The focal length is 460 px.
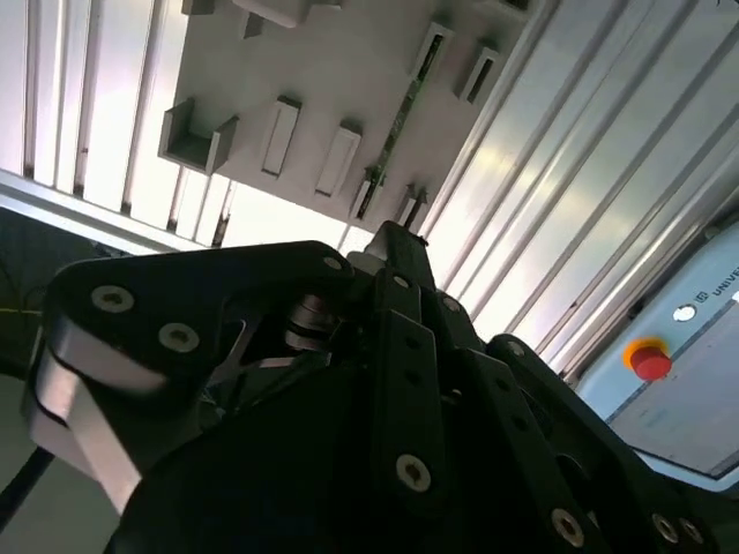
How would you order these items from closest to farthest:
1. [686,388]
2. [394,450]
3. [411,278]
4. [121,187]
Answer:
[394,450] < [411,278] < [121,187] < [686,388]

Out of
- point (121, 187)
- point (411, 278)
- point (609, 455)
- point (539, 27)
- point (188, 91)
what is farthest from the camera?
point (121, 187)

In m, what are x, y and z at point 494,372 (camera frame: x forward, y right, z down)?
(0.100, 0.028, 0.022)

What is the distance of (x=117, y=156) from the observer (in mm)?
360

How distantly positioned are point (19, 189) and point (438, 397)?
0.43m

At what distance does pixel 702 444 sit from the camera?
1.524ft

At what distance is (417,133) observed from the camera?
0.33m

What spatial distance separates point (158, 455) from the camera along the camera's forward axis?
6.8cm

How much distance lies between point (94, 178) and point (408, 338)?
370 millimetres

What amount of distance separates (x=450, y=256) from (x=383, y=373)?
322 millimetres

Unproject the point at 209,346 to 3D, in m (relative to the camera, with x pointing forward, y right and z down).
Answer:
(0.076, -0.026, 0.012)

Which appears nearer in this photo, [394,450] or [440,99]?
[394,450]

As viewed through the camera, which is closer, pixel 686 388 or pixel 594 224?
pixel 594 224

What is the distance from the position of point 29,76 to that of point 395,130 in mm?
272

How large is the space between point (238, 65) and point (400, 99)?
0.374ft

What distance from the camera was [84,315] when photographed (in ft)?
0.23

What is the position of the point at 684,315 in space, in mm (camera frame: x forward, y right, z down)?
(376, 263, 35)

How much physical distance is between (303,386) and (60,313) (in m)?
0.04

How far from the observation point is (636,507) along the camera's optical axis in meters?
0.08

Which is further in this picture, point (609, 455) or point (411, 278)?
point (411, 278)

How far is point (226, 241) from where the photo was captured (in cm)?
39.7

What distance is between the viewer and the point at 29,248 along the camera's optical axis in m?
1.33

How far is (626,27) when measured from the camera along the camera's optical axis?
0.981 feet
